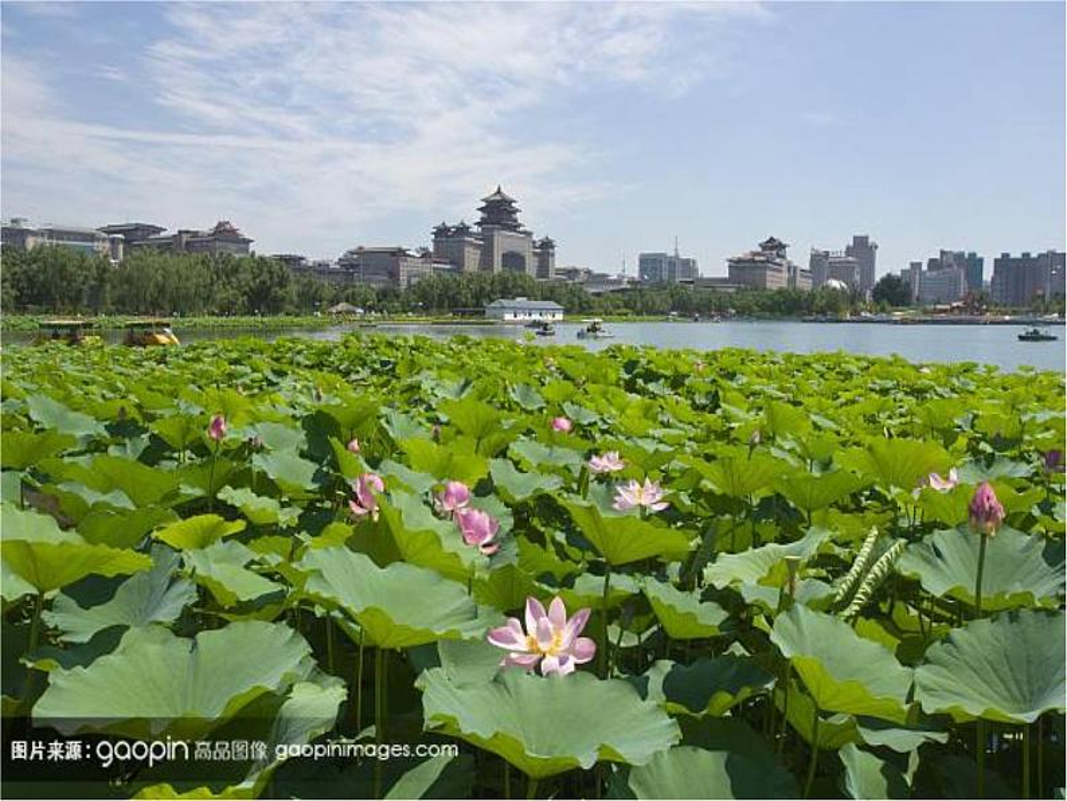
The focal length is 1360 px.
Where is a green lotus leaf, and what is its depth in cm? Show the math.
Position in the image: (174, 680)
Endpoints: (34, 712), (308, 651)
Size in the image = sqrt((308 - 34)**2 + (712 - 651)**2) = 281 px
Real size ~ 50.0 cm
Distance from the camera = focal length * real size / size in the image = 1360 * 50.0 / 281 = 242.0 cm
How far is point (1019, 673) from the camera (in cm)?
243.5
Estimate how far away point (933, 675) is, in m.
2.434
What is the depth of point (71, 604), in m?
2.467
